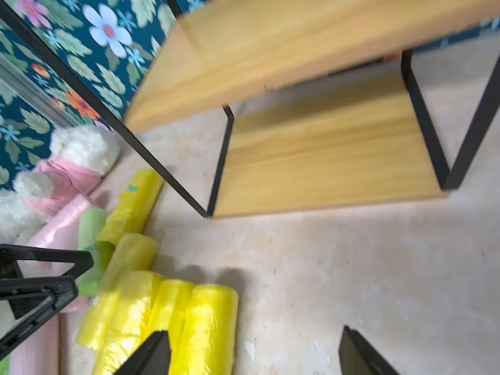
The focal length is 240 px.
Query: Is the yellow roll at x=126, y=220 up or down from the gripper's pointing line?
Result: Down
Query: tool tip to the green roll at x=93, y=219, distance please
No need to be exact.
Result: 40cm
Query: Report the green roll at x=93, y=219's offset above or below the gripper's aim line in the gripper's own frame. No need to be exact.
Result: Down by 11cm
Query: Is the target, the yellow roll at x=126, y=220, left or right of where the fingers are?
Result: Left
